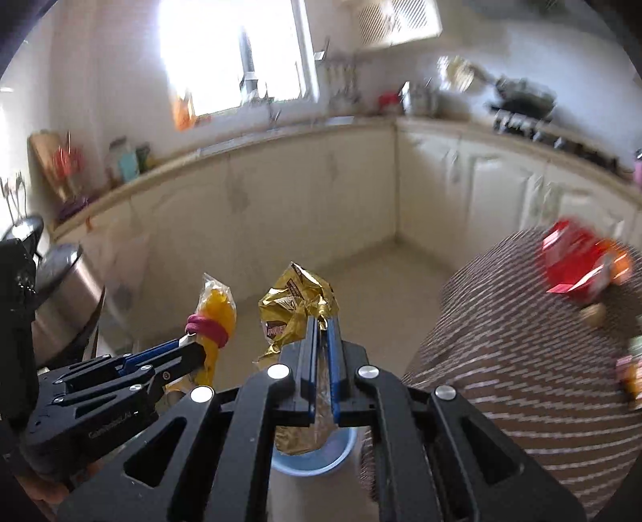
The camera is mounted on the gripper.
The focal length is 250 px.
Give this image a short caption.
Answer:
Robot gripper holding gold wrapper in kitchen
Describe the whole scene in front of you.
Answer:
You're in a kitchen with cream cabinets, a bright window and a stove with a pan on it, and your black gripper is holding a crumpled gold wrapper. A light blue bowl sits below the wrapper, and to the left another black gripper is near a yellow-orange packet with a pink band. On the right is a surface covered in a brown patterned cloth, with a shiny red packet and other small items on it.
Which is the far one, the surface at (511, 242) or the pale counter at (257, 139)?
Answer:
the pale counter at (257, 139)
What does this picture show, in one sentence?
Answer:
Your gripper is holding a gold wrapper above a light blue bowl in a kitchen with pale cabinets, while another gripper is near a yellow-orange packet on the left.
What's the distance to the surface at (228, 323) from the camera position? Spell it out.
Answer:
eighteen centimetres
